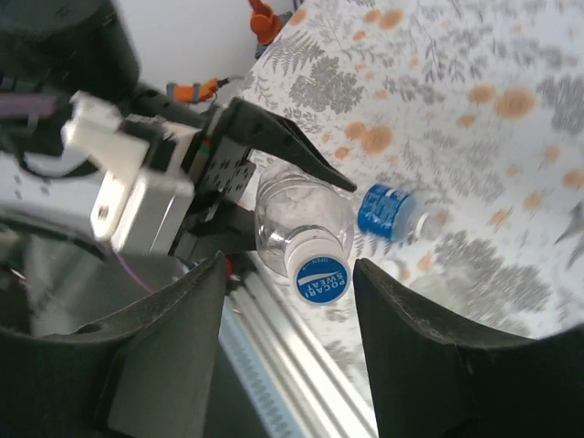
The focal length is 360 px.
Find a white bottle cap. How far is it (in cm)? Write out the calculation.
Location: (315, 259)
Opposite edges: (305, 231), (329, 303)
Apparent size = sqrt((329 - 305)^2 + (303 - 231)^2) = 76 px
True size: about 3.8 cm
Distance from the camera = focal length * true size / apparent size = 360 * 3.8 / 76 = 18.0 cm
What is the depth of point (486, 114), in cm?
44.3
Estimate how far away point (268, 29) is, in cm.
78.7
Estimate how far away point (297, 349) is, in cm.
48.2
